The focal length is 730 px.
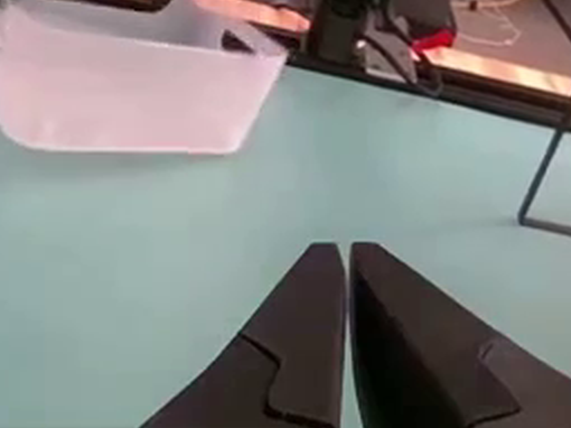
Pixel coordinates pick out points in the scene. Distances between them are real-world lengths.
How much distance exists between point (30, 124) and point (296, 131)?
21.0cm

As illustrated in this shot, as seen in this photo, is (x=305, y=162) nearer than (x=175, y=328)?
No

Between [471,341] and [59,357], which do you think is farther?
[59,357]

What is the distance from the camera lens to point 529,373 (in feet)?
0.230

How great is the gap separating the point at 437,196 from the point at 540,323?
0.138 meters

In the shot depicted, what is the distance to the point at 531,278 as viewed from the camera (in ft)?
1.622

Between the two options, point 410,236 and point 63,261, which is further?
point 410,236

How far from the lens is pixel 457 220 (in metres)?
0.535

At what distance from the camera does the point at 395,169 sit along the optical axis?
0.580m

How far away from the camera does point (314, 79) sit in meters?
0.694

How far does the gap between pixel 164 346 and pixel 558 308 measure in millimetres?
256

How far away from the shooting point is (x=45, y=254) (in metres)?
0.422

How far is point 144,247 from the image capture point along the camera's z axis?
0.443 metres

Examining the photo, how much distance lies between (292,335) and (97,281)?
0.351m

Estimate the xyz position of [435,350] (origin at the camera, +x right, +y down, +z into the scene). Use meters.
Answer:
(0.015, 0.014, 0.074)

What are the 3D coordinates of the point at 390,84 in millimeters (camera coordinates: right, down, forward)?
(104, -129, 714)

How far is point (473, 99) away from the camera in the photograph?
71.5cm
